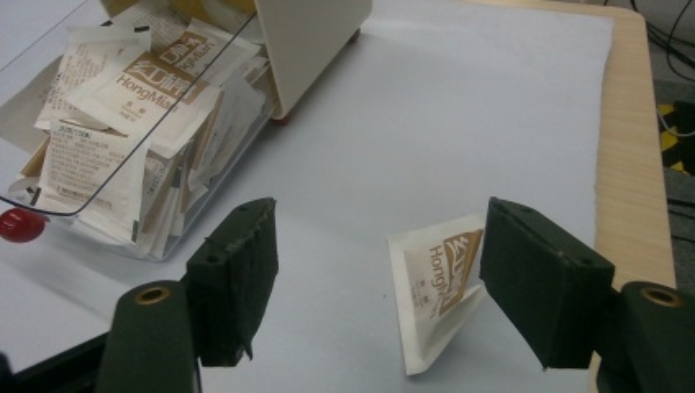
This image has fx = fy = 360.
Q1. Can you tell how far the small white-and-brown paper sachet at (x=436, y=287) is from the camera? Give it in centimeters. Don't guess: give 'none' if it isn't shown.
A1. About 15.7 cm.

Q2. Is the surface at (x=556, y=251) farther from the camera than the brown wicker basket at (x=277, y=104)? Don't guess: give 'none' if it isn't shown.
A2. none

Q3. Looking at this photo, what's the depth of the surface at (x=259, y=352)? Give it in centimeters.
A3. About 15.6 cm.

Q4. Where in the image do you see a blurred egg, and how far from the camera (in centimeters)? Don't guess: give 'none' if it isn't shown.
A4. none

